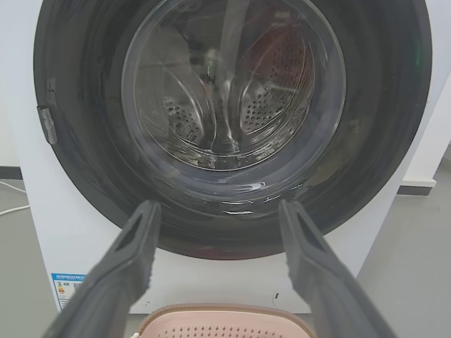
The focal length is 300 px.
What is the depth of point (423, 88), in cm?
37.3
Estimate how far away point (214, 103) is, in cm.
46.8
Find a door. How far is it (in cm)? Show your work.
Position in the image: (89, 131)
Edge pixels: (40, 117), (420, 117)
Span in the image = 420 − 40 = 380 px
Real span ≈ 48.5 cm
Depth = focal length × real span / span in the image = 300 × 48.5 / 380 = 38.3 cm
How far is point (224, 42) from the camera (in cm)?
41.4
